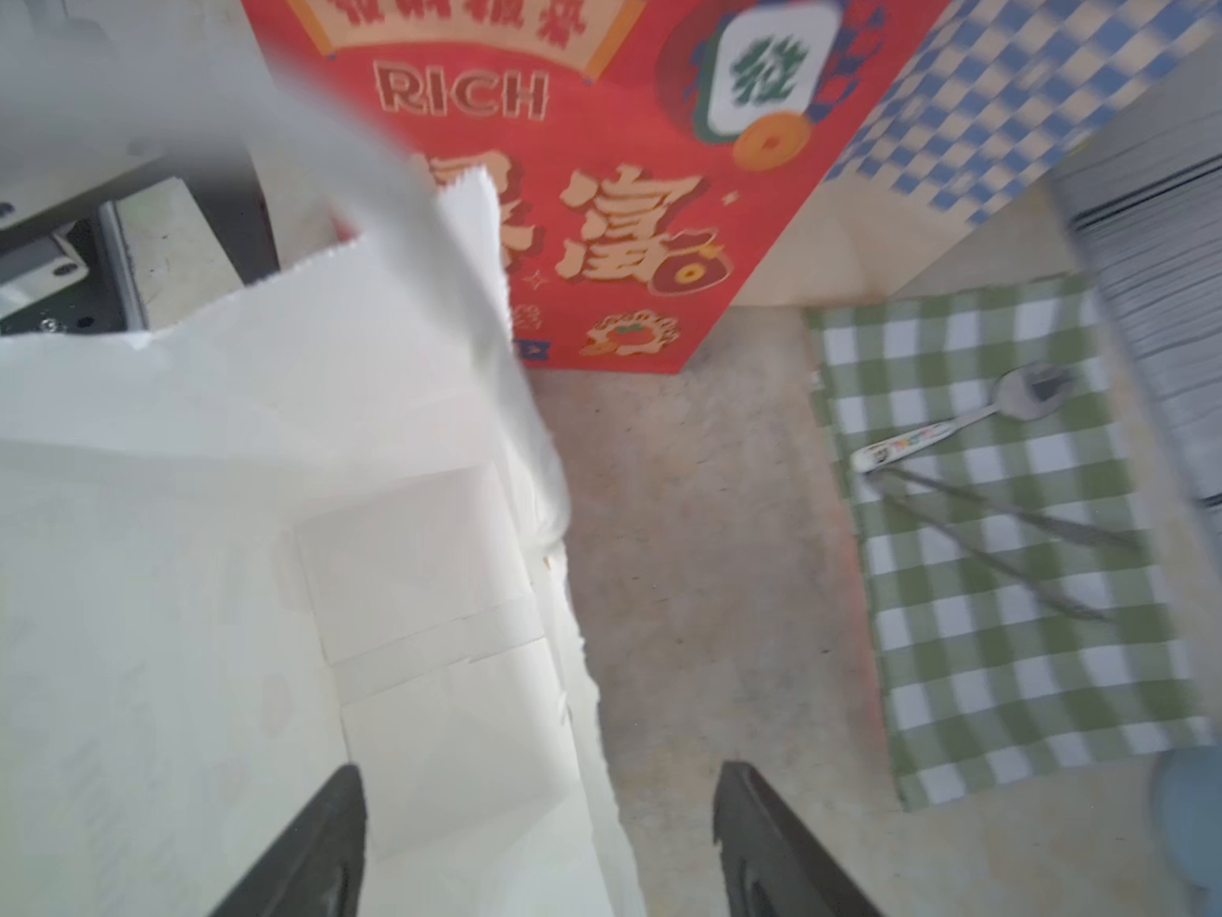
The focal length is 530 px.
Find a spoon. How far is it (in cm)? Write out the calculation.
Position in the image: (1035, 386)
Opposite edges: (858, 449), (1071, 378)
Size in pixels = sqrt((1071 - 858)**2 + (449 - 378)**2) = 225 px
True size ~ 16.5 cm
Distance = focal length * true size / size in pixels = 530 * 16.5 / 225 = 38.9 cm
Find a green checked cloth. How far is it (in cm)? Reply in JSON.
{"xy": [1014, 690], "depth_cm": 35.8}
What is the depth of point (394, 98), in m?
0.188
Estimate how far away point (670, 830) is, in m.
0.341
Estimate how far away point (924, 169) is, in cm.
28.1
